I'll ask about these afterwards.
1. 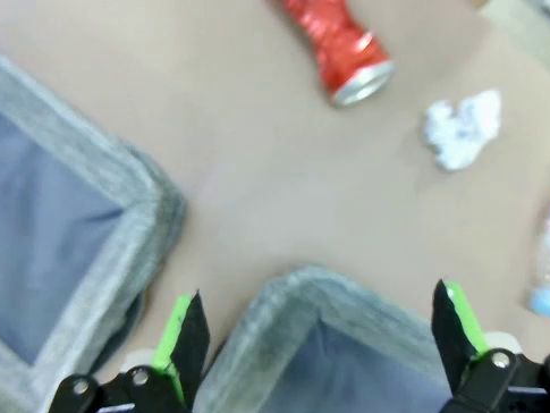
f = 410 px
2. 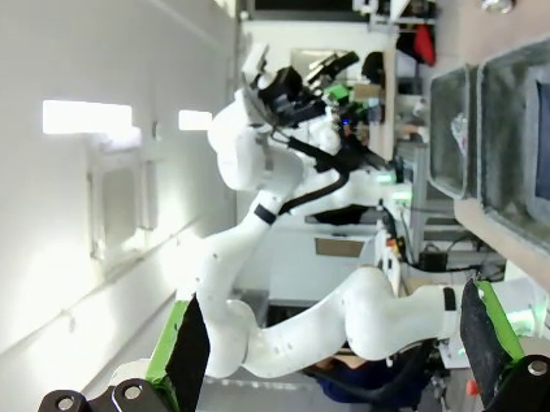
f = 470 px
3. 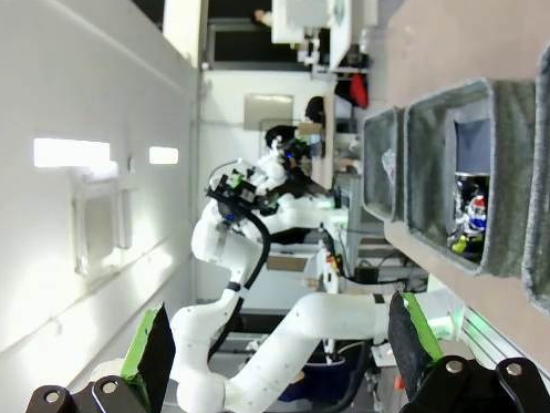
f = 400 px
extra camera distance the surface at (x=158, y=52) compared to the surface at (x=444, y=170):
3.317 meters
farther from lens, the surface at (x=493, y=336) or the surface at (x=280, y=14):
The surface at (x=280, y=14)
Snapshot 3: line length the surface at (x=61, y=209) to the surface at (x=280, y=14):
3.371 meters
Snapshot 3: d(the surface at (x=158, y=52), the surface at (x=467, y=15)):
3.967 meters
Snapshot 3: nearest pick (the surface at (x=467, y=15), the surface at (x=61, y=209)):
The surface at (x=467, y=15)
